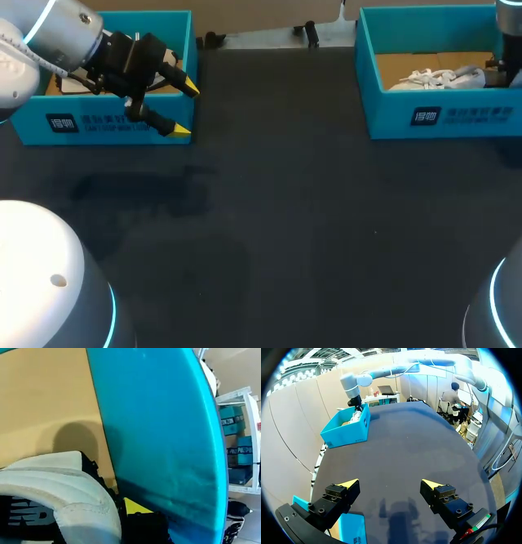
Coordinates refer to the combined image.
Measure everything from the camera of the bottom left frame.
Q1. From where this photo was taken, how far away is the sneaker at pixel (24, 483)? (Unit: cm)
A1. 6.3

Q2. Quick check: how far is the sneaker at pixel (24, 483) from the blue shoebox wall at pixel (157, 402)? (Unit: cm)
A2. 9.2

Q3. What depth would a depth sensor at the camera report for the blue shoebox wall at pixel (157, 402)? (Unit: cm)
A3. 7.9

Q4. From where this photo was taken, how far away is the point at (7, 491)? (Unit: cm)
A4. 5.6

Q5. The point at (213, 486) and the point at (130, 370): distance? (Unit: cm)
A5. 9.0

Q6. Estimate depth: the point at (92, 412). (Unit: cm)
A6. 16.5

